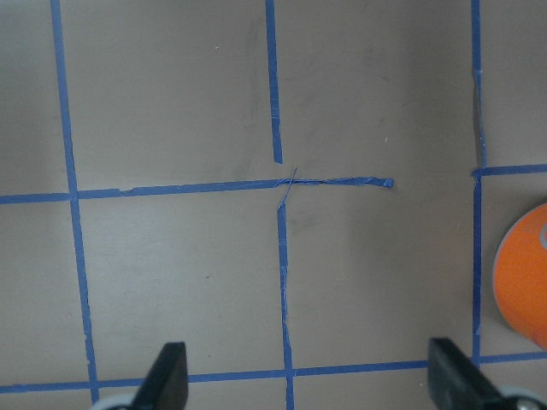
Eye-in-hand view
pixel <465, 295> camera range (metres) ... 0.490
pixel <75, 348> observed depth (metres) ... 0.488
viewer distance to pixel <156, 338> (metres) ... 0.488
